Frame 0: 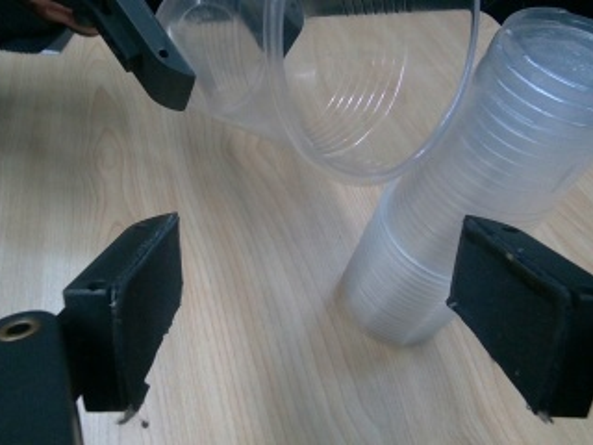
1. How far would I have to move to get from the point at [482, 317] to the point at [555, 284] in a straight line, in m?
0.022 m
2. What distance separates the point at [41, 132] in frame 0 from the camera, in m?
0.313 m
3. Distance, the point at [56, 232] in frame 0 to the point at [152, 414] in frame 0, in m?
0.140 m
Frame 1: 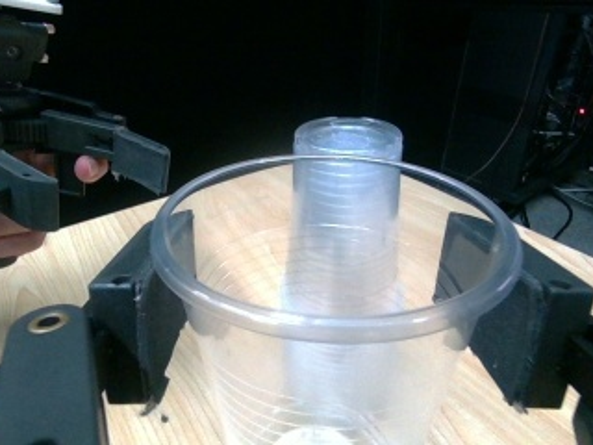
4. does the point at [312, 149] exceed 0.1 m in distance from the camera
yes
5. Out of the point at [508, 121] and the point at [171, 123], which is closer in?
the point at [171, 123]
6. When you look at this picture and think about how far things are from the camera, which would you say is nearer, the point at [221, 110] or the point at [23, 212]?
the point at [23, 212]
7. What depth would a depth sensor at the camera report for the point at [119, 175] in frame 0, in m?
0.300 m
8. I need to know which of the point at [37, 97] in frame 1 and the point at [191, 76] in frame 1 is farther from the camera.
the point at [191, 76] in frame 1
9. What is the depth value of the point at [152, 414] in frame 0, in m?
0.212 m
